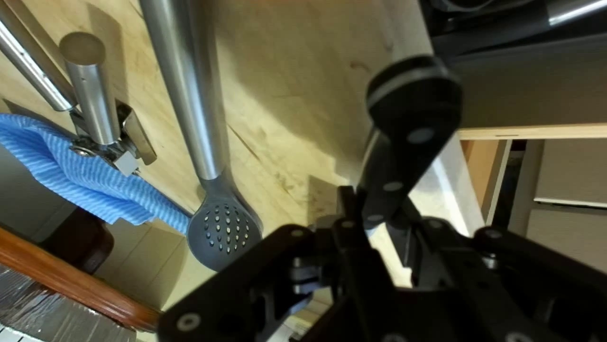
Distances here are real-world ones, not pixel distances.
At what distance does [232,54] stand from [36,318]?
1.742ft

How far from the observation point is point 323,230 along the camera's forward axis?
0.132 metres

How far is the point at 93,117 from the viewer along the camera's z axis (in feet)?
0.678

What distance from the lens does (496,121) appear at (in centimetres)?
24.1

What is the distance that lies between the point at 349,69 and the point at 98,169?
0.362 m

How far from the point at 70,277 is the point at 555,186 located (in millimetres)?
887

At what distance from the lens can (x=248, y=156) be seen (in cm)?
22.9

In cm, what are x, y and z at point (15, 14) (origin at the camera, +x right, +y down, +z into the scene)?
(-16.7, -9.1, 20.1)

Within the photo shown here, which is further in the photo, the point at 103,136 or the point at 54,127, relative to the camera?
the point at 54,127

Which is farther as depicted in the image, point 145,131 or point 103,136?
point 145,131

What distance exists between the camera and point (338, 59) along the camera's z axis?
12.7 centimetres

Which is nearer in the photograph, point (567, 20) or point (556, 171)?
point (567, 20)

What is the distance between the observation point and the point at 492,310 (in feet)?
0.253

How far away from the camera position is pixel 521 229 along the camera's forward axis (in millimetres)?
702

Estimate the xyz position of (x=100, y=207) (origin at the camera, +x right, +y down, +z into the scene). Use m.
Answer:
(-0.266, 0.046, 0.450)

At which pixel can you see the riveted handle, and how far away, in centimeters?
(412, 123), 9.3 centimeters

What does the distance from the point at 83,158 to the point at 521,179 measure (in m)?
0.824

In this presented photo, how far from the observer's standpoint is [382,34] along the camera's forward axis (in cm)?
11.1
